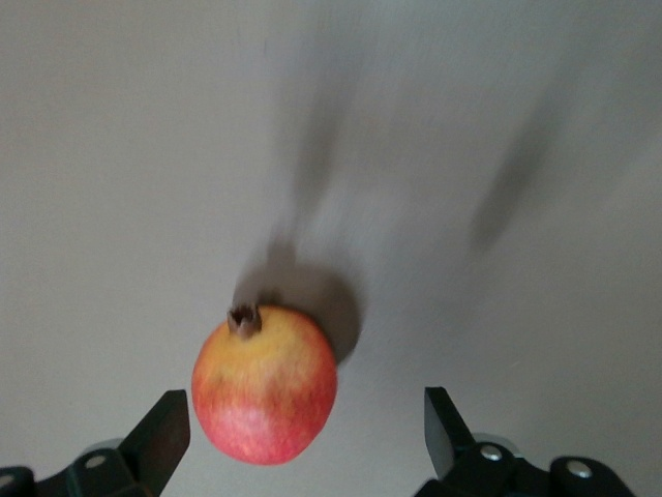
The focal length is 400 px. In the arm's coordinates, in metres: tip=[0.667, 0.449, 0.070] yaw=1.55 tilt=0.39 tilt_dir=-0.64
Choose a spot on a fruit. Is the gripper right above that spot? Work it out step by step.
Fruit: pixel (265, 384)
Where the gripper would land: (339, 311)
Gap right in the picture ≈ -0.022 m
Gap up in the picture ≈ -0.004 m
Picture right, in the arm's axes = (cos(yaw), sin(yaw)) = (cos(1.55), sin(1.55)) = (0.021, 1.000)
Picture up, in the arm's axes = (-sin(yaw), cos(yaw)) = (-1.000, 0.021)
Move = gap right · picture right + gap up · picture up = -0.022 · (0.021, 1.000) + (-0.004) · (-1.000, 0.021) = (0.004, -0.022) m
Goal = tip + move = (0.667, 0.449) + (0.004, -0.022) = (0.671, 0.427) m
Distance to move = √(0.004² + (-0.022)²) = 0.022 m
Lined up (within 0.02 m)? 0.022 ≥ 0.02, so no
